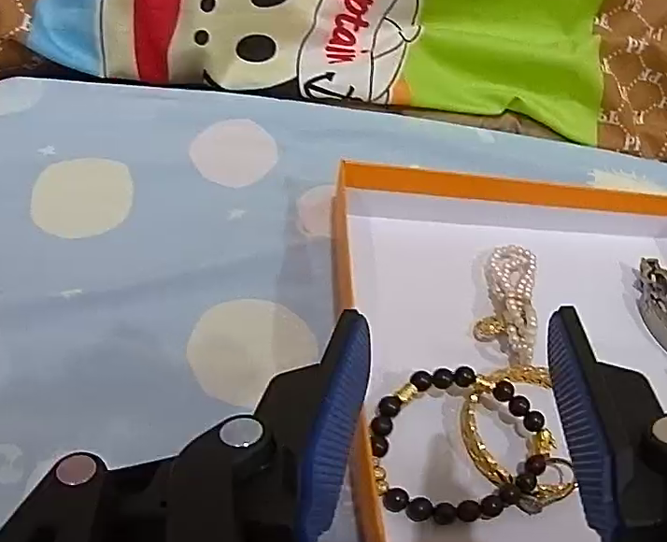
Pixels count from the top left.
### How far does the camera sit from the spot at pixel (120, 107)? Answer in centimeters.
30 centimetres

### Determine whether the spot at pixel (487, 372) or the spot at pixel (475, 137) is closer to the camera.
The spot at pixel (487, 372)

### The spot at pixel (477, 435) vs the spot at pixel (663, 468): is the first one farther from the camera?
Yes

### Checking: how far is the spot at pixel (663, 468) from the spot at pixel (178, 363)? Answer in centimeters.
17 centimetres

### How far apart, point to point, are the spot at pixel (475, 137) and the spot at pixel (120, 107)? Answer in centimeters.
21 centimetres

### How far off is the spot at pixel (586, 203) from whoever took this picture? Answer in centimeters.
27 centimetres

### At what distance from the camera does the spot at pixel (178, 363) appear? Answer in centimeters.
21 centimetres

